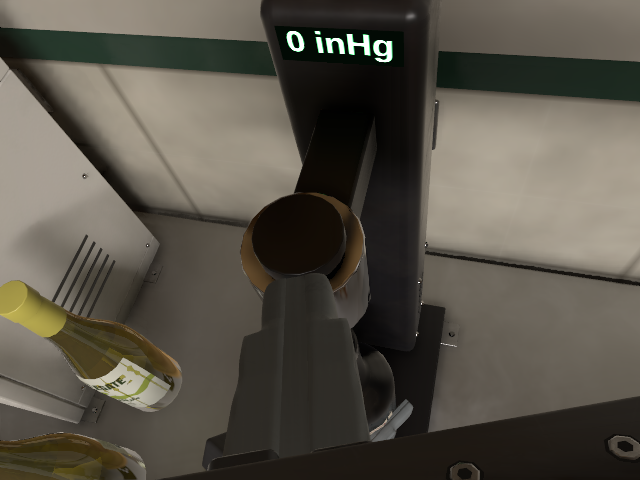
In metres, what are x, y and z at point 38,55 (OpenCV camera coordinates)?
(-0.304, -0.199, 0.556)

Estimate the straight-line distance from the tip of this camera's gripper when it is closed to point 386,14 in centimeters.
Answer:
13.5

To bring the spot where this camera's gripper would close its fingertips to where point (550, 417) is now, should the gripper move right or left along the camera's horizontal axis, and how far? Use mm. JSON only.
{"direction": "right", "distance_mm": 38}

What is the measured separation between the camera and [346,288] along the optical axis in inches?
8.55

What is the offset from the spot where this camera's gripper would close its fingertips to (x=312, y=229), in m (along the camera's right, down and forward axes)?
(0.003, -0.025, 0.053)

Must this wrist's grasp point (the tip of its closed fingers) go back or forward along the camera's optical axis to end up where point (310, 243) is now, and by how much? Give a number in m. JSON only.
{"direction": "forward", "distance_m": 0.050}

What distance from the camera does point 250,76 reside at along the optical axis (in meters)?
0.504

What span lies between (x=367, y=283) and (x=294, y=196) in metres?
0.055

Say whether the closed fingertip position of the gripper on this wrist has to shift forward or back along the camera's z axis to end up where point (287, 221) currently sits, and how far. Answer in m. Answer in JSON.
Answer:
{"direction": "forward", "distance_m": 0.057}

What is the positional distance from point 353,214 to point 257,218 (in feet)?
0.144

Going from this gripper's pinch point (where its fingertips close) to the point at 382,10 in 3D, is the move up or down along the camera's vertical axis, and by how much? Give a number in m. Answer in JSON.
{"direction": "up", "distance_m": 0.119}

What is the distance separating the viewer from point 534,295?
0.661 m

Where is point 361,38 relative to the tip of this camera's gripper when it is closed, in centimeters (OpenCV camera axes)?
(2.5, -11.1, 6.9)

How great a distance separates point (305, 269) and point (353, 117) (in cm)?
10.1

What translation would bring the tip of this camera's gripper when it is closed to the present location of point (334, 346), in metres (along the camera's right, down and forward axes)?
(0.009, 0.005, -0.043)

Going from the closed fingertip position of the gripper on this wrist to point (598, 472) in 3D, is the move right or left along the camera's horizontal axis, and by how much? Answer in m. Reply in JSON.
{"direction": "right", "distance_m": 0.040}

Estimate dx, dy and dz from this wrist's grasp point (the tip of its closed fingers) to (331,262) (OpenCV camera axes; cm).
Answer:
(1.0, -1.1, 4.7)

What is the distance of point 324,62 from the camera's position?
25.1 centimetres

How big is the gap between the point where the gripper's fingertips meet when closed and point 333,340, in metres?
0.042

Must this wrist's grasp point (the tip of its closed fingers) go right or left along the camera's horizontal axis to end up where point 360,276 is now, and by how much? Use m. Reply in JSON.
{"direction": "right", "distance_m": 0.023}
